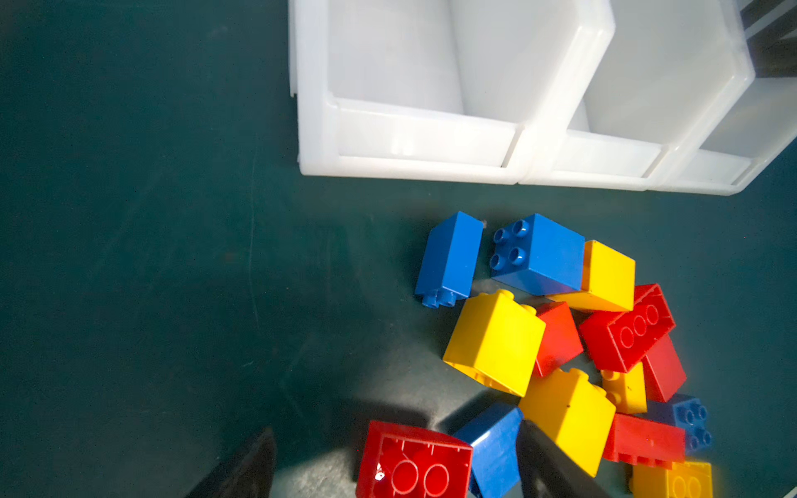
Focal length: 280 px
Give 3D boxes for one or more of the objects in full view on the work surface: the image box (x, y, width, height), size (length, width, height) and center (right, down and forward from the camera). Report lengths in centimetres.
- blue toy brick: [415, 212, 69, 96], [4.3, 2.0, 2.9], [2.3, 0.8, 14.8] cm
- blue toy brick: [490, 214, 96, 81], [4.6, 3.5, 2.9], [8.0, 0.6, 17.0] cm

